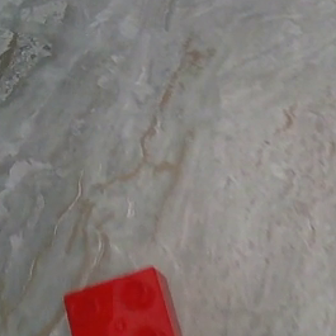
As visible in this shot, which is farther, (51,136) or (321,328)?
(51,136)

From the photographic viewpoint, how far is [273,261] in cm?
17.8

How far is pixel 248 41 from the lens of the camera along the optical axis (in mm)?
215

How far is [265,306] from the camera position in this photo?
0.567 ft

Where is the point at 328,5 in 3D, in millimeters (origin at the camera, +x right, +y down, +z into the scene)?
(70, -71, 215)

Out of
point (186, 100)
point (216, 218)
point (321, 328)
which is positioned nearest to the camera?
point (321, 328)

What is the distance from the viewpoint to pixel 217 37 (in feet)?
0.72

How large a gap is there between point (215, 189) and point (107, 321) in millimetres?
64

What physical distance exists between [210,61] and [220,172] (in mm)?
51

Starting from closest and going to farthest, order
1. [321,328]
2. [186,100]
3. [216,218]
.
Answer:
[321,328], [216,218], [186,100]

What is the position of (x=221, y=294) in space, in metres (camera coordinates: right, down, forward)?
(0.019, 0.046, 0.178)

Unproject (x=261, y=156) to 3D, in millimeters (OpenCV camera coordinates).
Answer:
(37, -5, 195)

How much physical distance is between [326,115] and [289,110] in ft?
0.05

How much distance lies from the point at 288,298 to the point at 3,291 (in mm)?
106

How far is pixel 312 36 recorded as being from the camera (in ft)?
0.69

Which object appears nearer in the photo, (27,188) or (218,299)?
(218,299)

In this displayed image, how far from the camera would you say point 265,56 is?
0.21 m

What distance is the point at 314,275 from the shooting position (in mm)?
173

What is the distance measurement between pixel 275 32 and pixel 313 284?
0.358ft

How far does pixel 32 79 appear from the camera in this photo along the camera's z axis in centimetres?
22.7

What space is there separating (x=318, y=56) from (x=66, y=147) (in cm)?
11.0

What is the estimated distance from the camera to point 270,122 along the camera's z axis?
0.655 feet

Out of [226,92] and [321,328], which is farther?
[226,92]
